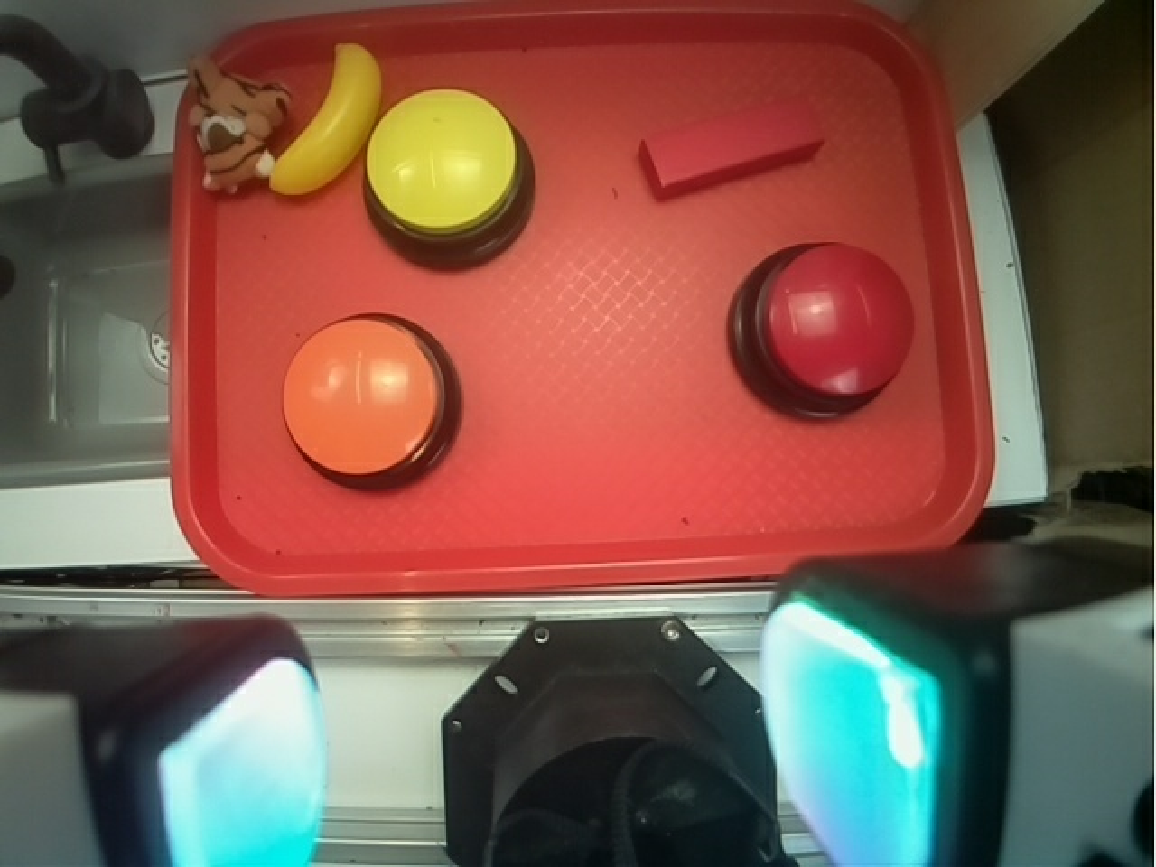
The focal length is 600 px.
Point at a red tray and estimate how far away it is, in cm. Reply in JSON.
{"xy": [598, 522], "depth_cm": 30.1}
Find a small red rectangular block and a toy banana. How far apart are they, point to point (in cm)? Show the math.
Small red rectangular block: pixel (730, 149), depth ≈ 30.2 cm
Toy banana: pixel (331, 118), depth ≈ 29.9 cm
Difference in the image plane ≈ 20.7 cm
Depth difference = 30.2 − 29.9 = 0.3 cm
Straight-line distance = √(difference in the image plane² + depth difference²) = √(20.7² + 0.3²) = 20.7 cm
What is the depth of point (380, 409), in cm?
27.7
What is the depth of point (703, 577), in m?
0.291
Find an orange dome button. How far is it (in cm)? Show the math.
Position in the image: (365, 400)
Edge pixels: (284, 396), (441, 396)
Size in pixels = 441 − 284 = 157 px
Real size ≈ 7.4 cm
Depth = focal length × real size ÷ size in pixels = 600 × 7.4 ÷ 157 = 28.3 cm
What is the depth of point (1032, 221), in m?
0.310
